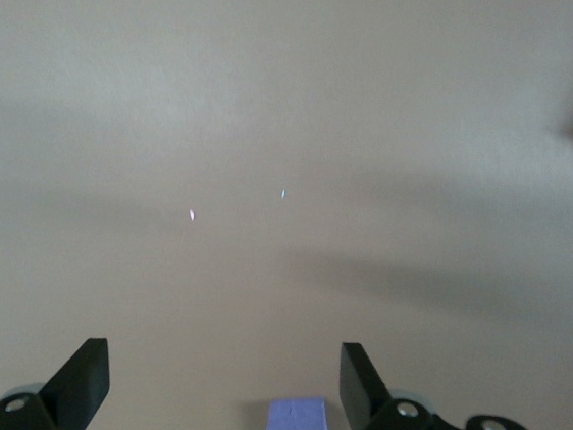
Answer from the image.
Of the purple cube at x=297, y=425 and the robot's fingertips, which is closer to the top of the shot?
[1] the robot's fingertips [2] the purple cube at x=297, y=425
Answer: 1
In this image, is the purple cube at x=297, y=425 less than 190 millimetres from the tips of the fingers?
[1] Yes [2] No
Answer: 2
